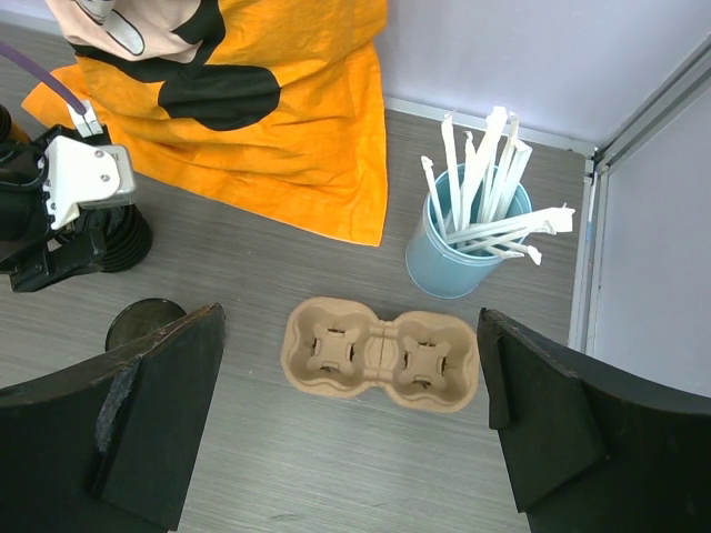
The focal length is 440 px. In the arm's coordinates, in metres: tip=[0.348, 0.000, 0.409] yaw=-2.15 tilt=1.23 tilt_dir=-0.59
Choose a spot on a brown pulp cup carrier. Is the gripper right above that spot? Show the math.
Brown pulp cup carrier: pixel (339, 352)
Going straight down, the gripper lands at: (344, 392)
Gap right in the image ≈ -0.008 m
Gap up in the image ≈ 0.049 m
Image right, in the arm's axes = (cos(yaw), sin(yaw)) = (cos(-2.15), sin(-2.15)) = (-0.547, -0.837)
Image up, in the arm's axes = (-sin(yaw), cos(yaw)) = (0.837, -0.547)
Move = gap right · image right + gap up · image up = -0.008 · (-0.547, -0.837) + 0.049 · (0.837, -0.547) = (0.045, -0.020) m
Target = tip + move = (0.348, 0.000) + (0.045, -0.020) = (0.393, -0.020) m
Distance to move = √(0.045² + (-0.020)²) = 0.049 m
Lined up (within 0.02 m)? 0.049 ≥ 0.02, so no
